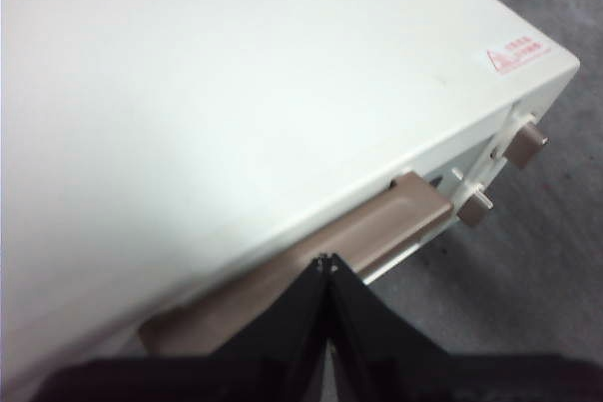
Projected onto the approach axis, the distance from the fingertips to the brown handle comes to 7.3 centimeters.
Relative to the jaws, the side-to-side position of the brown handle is 2.6 centimeters right.
